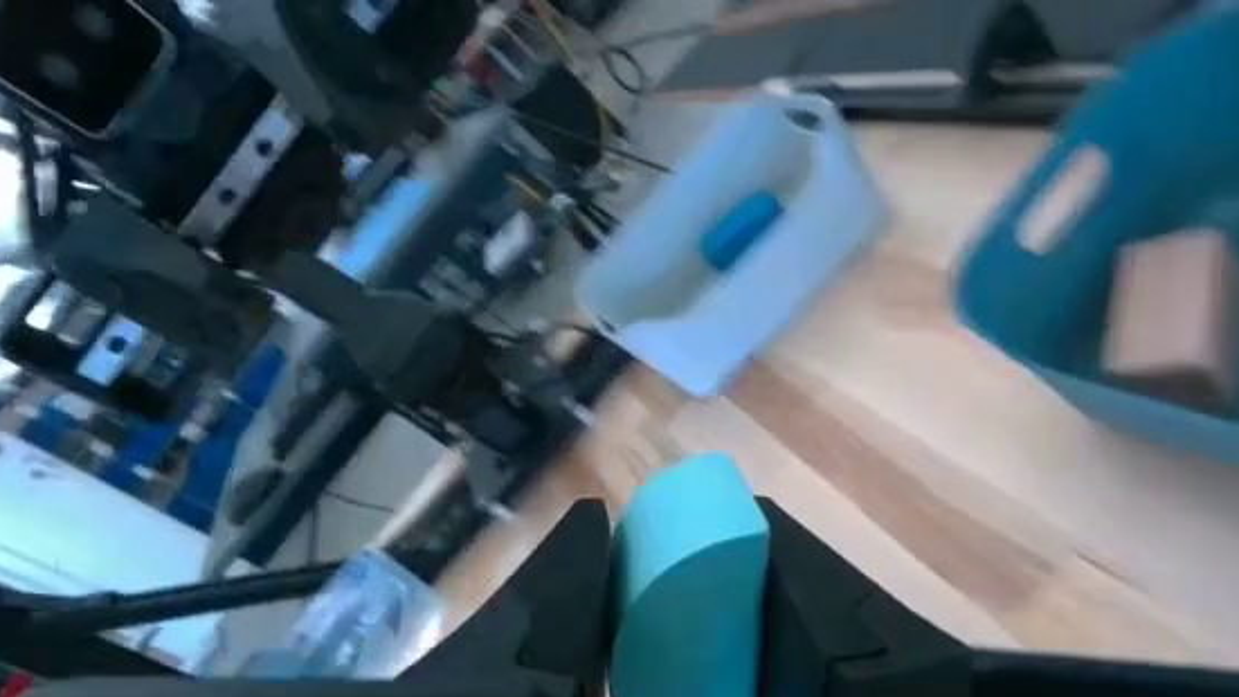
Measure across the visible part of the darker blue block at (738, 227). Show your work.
Real size ~ 6.7 cm
Edge pixels: (706, 260), (773, 193)
Size in the image = sqrt((773 - 706)**2 + (260 - 193)**2) = 95 px
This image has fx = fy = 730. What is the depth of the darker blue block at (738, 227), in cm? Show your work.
Distance from the camera = focal length * real size / size in the image = 730 * 6.7 / 95 = 51.5 cm
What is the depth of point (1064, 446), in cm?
29.5
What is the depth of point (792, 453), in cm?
40.8
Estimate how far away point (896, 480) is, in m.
0.346
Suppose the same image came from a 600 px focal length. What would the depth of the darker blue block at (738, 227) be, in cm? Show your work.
Distance from the camera = focal length * real size / size in the image = 600 * 6.7 / 95 = 42.3 cm
